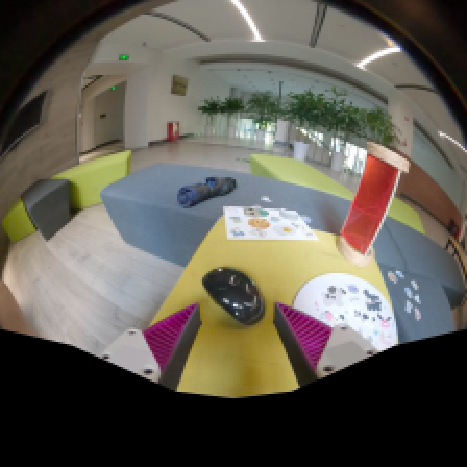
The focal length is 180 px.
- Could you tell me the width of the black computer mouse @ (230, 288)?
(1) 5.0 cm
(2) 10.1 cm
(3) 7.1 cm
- (1) 5.0 cm
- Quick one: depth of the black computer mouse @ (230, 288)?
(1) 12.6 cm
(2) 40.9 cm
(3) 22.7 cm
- (3) 22.7 cm
